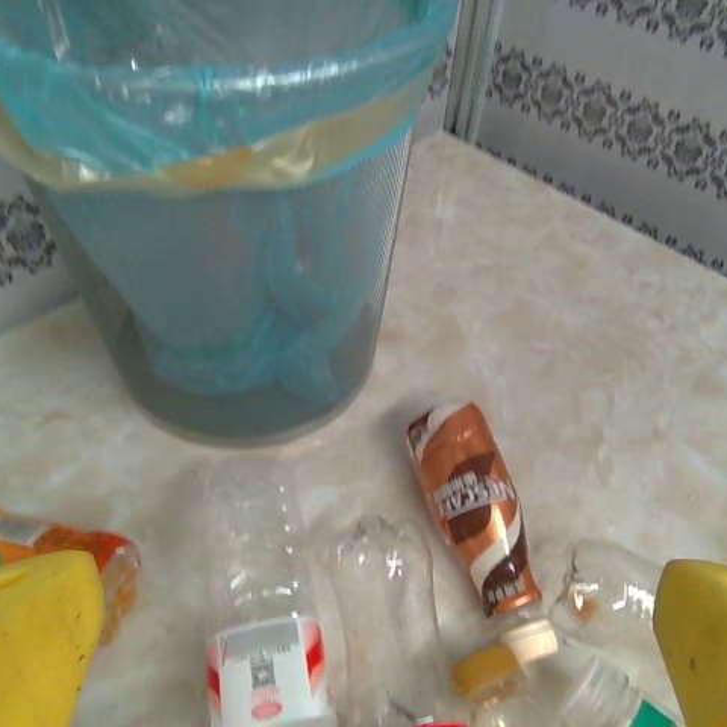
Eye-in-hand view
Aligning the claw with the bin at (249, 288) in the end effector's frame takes 7.3cm to the left and 3.4cm down.
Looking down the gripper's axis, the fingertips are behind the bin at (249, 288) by 24.9cm.
